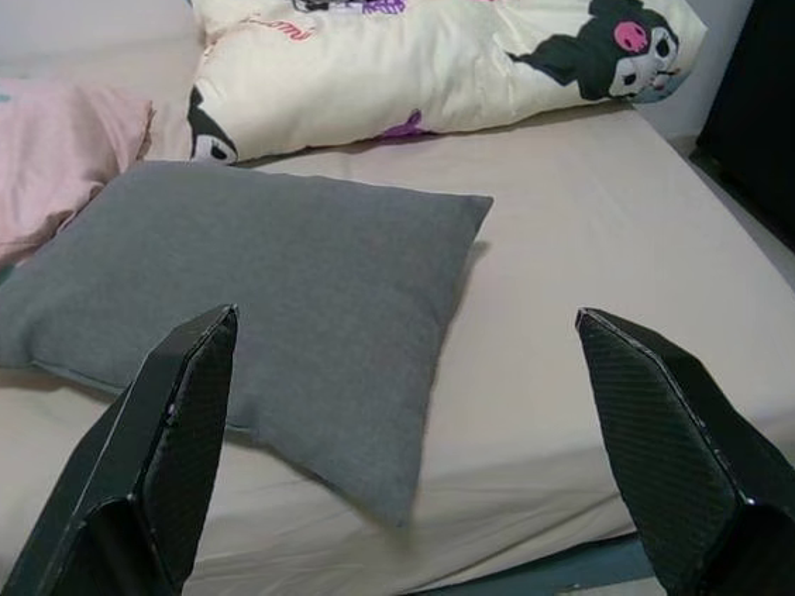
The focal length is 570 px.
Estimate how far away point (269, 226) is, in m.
0.47
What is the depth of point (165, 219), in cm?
49.5
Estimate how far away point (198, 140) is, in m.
0.69
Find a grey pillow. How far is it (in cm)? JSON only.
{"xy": [265, 286], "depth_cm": 43.9}
